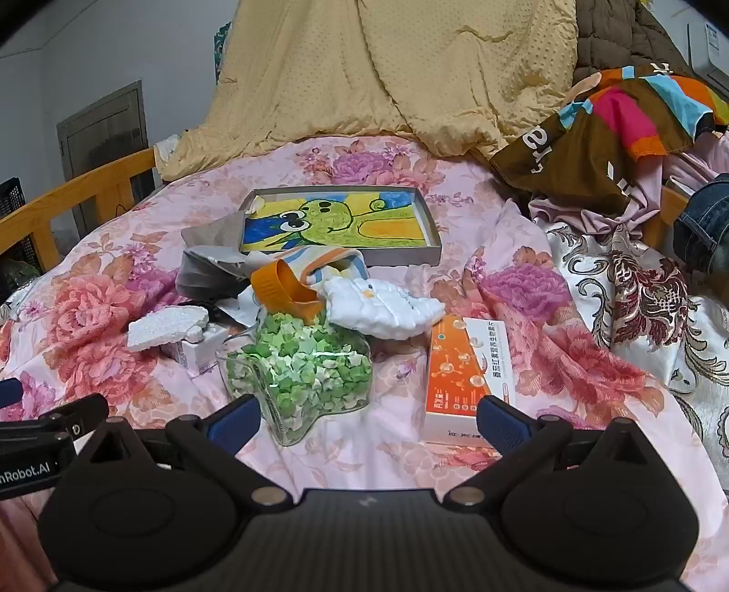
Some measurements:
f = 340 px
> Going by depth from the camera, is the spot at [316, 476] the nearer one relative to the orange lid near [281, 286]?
Yes.
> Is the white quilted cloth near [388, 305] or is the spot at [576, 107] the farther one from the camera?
It would be the spot at [576, 107].
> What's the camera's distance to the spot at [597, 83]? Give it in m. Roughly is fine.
It's 0.46m away.
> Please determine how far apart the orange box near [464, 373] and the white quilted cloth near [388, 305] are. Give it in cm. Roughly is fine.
It's about 10cm.
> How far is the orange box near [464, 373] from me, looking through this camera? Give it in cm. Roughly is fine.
The orange box near [464, 373] sits about 28cm away.
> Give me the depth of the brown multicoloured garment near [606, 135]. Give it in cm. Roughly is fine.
It's roughly 41cm from the lens.
